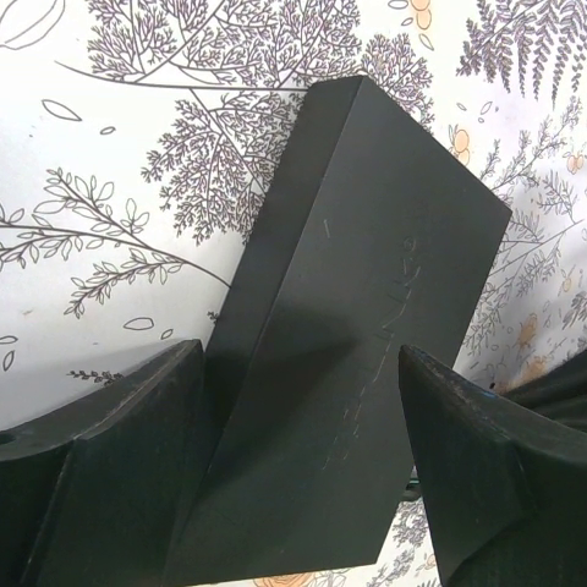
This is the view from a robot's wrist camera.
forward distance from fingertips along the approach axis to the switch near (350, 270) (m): 0.02
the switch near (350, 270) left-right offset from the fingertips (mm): right 16
